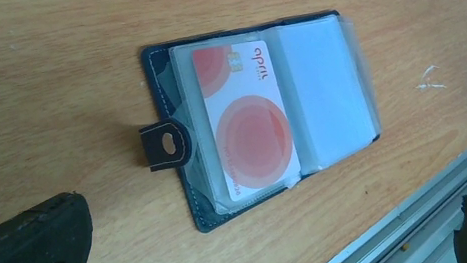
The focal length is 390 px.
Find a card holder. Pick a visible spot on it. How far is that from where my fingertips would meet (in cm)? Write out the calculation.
Where the fingertips would meet: pixel (272, 217), depth ≈ 9.5 cm
Card holder: pixel (265, 104), depth ≈ 23.7 cm
Ahead = object depth − fingertip depth = 23.7 − 9.5 = 14.2 cm
Right of the fingertips ≈ -0.3 cm
Down from the fingertips ≈ -1.8 cm
Distance = √(ahead² + right² + down²) = √(14.2² + (-0.3)² + (-1.8)²) = 14.3 cm
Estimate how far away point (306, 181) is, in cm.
25.4
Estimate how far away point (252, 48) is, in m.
0.24
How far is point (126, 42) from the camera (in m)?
0.21
